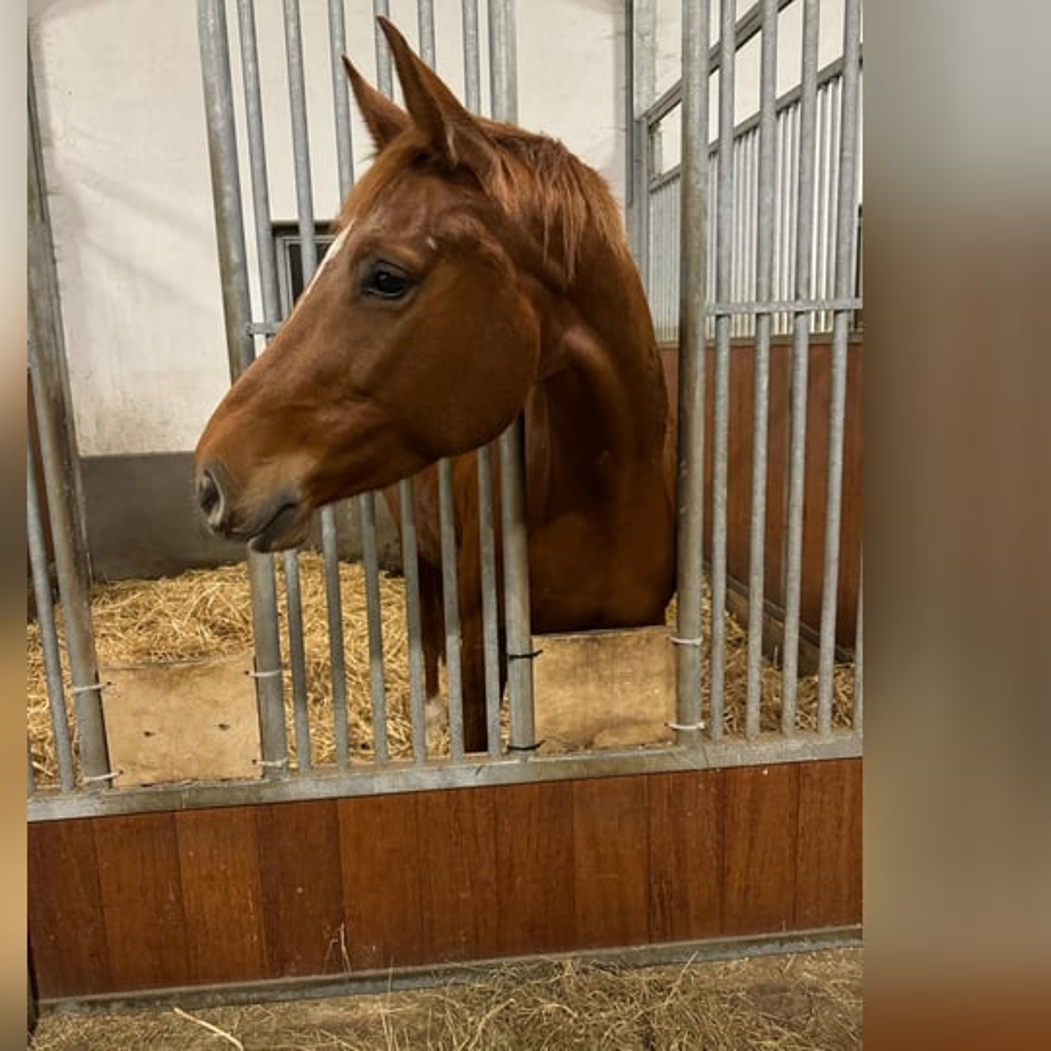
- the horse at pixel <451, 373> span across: 2.0 ft
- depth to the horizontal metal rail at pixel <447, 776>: 5.1 ft
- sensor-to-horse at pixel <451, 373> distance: 4.3 ft
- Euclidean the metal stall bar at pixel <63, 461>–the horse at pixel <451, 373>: 2.0 ft
